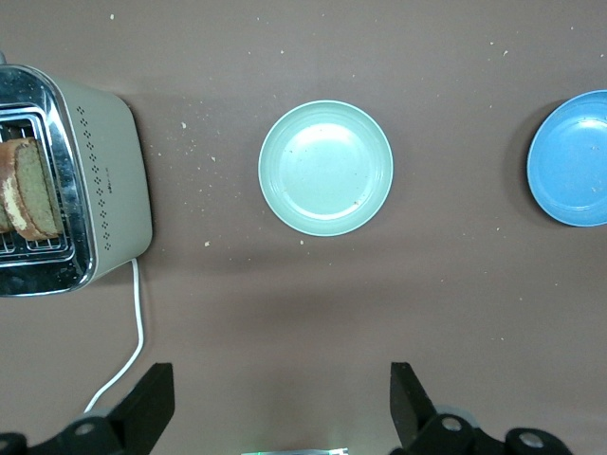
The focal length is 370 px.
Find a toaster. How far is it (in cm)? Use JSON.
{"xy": [82, 125], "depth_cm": 40.8}
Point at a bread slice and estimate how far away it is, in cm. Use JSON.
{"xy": [32, 212], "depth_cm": 36.5}
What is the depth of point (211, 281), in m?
0.60
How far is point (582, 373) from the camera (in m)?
0.63
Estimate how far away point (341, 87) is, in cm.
54.1
